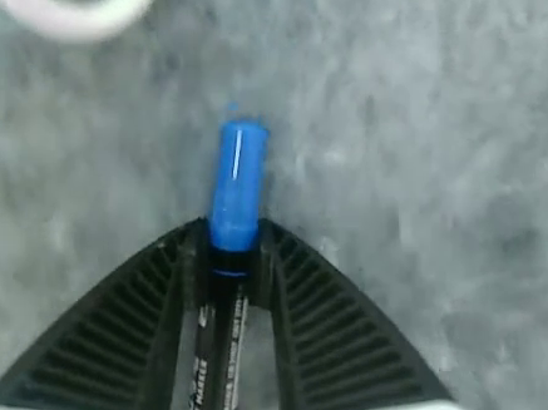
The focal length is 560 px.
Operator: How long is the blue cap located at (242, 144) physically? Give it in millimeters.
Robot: Around 27 mm long.
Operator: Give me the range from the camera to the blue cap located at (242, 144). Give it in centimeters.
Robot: I'd estimate 11.9 cm.
